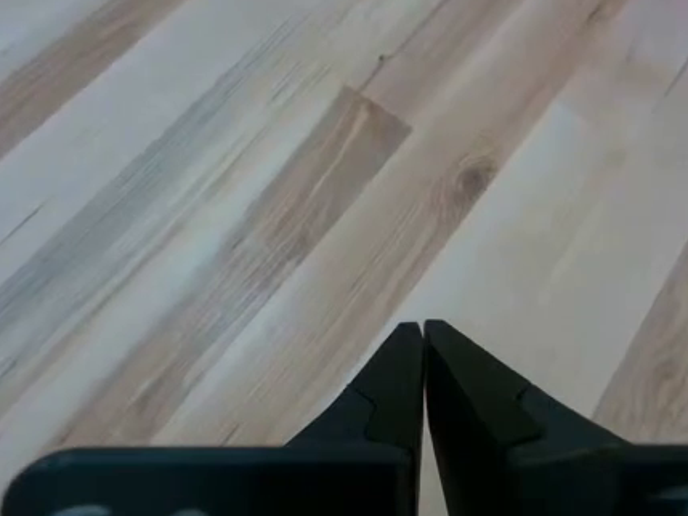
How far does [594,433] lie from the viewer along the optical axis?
6.0cm

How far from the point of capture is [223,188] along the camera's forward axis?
0.751 feet

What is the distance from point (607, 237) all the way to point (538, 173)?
4.2cm

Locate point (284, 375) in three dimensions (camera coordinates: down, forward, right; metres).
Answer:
(0.046, 0.204, -0.023)

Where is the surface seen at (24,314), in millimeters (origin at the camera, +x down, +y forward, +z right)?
(22, 209, -125)

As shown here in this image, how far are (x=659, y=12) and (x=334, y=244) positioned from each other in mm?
222

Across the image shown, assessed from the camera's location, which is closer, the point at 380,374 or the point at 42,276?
the point at 380,374

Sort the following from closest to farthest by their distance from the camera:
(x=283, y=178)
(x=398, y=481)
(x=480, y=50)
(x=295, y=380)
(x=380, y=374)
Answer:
(x=398, y=481), (x=380, y=374), (x=295, y=380), (x=283, y=178), (x=480, y=50)

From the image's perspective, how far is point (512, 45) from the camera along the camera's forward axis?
258mm

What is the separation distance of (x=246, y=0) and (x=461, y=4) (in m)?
0.110

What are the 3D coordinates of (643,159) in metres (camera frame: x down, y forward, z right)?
(-0.047, 0.240, 0.144)

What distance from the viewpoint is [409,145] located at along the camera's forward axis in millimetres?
238

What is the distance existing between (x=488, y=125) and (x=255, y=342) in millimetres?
145

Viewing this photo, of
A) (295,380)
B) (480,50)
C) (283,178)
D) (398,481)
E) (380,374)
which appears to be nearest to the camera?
(398,481)

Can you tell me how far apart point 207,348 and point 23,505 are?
6.80 inches

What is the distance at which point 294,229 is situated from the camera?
0.223 m

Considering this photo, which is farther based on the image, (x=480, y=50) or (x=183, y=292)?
(x=480, y=50)

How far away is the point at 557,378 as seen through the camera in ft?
0.676

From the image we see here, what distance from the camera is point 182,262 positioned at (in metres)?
0.218

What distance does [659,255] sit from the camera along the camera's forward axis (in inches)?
8.83

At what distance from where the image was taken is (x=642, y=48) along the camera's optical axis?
0.855 ft

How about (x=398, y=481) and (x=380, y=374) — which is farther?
(x=380, y=374)

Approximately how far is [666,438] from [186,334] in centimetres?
19.5
